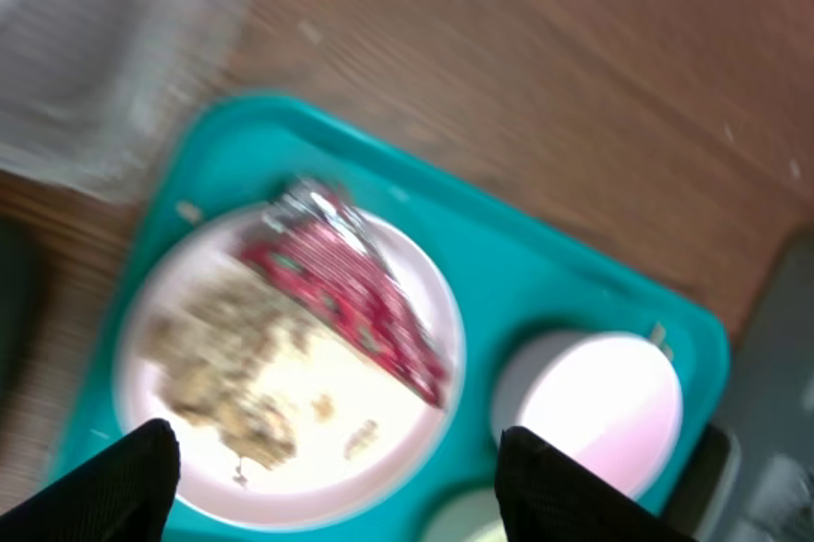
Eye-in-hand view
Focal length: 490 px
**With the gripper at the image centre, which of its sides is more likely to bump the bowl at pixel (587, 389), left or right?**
right

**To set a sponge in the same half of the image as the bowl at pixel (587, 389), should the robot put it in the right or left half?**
right

